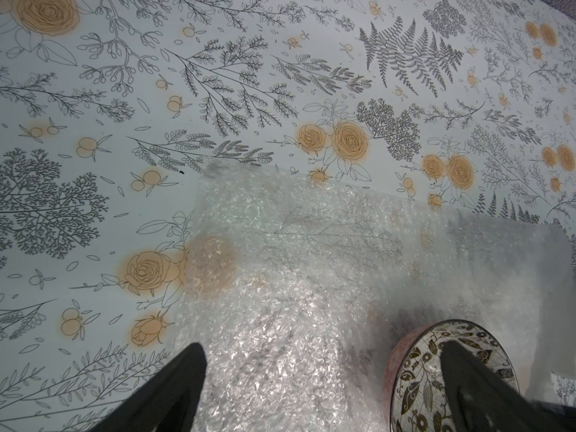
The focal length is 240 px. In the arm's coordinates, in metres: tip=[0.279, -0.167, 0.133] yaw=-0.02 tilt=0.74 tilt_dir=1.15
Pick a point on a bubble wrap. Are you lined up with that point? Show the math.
Bubble wrap: at (322, 267)
Where the gripper would land if lowered straight down: (273, 307)
Gap right in the picture: about 0.043 m
Gap up in the picture: about 0.031 m
Picture right, in the arm's axes = (cos(yaw), sin(yaw)) = (cos(-0.02), sin(-0.02)) = (1.000, -0.020)
Picture up, in the arm's axes = (-sin(yaw), cos(yaw)) = (0.020, 1.000)
Move = gap right * picture right + gap up * picture up = 0.043 * (1.000, -0.020) + 0.031 * (0.020, 1.000) = (0.044, 0.030) m
Goal = tip + move = (0.279, -0.167) + (0.044, 0.030) = (0.323, -0.137) m
Length of the move = sqrt(0.044^2 + 0.030^2) = 0.053 m
Lined up (within 0.02 m)? 0.053 >= 0.02, so no
